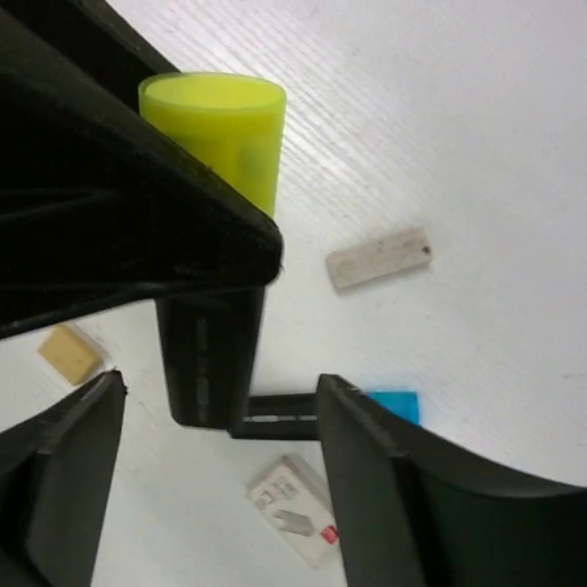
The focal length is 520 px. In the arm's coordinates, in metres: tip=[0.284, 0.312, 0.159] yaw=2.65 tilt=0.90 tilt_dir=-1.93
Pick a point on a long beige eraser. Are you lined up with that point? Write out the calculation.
Long beige eraser: at (406, 249)
Going straight down, the gripper lands at: (217, 384)
Error right in the image ≈ 0.078 m
Error up in the image ≈ 0.059 m
Image right, in the arm's axes = (cos(yaw), sin(yaw)) = (cos(2.65), sin(2.65)) = (-0.882, 0.472)
Image up, in the arm's axes = (-sin(yaw), cos(yaw)) = (-0.472, -0.882)
Move = error right × image right + error up × image up = 0.078 × (-0.882, 0.472) + 0.059 × (-0.472, -0.882) = (-0.097, -0.015) m
New position = tip + move = (0.284, 0.312) + (-0.097, -0.015) = (0.187, 0.297) m
Distance to move = √((-0.097)² + (-0.015)²) = 0.098 m
Lined up (within 0.02 m)? 0.098 ≥ 0.02, so no
